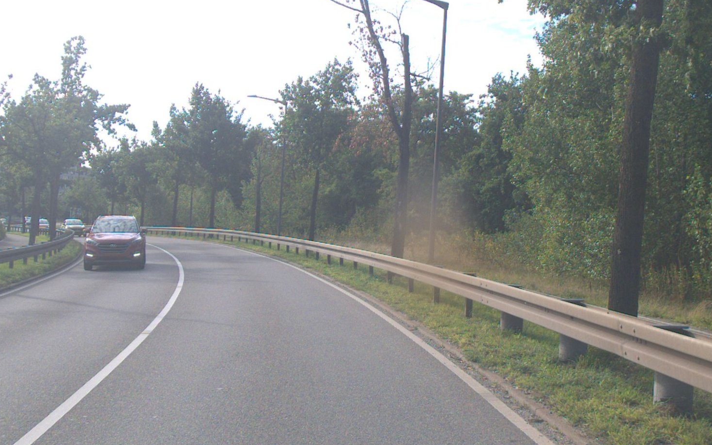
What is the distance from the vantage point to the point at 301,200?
6234cm

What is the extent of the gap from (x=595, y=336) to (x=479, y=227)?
3810 centimetres

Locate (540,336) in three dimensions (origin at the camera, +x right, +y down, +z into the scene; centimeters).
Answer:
(233, 137, 989)

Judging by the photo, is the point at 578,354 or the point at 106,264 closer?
the point at 578,354

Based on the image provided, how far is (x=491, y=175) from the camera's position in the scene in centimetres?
4520

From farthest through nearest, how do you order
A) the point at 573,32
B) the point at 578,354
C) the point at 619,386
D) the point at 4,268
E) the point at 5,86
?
1. the point at 5,86
2. the point at 4,268
3. the point at 573,32
4. the point at 578,354
5. the point at 619,386

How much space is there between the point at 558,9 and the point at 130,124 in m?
34.2

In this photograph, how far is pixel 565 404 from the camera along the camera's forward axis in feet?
20.2

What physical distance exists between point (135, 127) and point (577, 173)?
25844mm

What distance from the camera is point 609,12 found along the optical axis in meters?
8.29

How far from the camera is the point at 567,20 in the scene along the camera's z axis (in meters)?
9.49

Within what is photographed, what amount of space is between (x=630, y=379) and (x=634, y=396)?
936mm

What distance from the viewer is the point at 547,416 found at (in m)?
6.14

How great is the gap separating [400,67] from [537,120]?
12.3 feet

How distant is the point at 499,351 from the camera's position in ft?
28.4

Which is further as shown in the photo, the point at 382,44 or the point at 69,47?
the point at 69,47

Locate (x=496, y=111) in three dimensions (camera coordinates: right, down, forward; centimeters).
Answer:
(805, -603, 4483)

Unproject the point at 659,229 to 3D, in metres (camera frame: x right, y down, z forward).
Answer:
(6.83, 0.14, 17.72)

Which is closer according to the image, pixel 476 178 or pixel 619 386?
pixel 619 386

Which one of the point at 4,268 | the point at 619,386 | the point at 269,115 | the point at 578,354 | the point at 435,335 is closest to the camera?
the point at 619,386

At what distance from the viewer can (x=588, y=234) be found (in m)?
19.4

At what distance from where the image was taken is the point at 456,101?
57.1 m

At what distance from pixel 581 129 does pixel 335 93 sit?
39.4ft
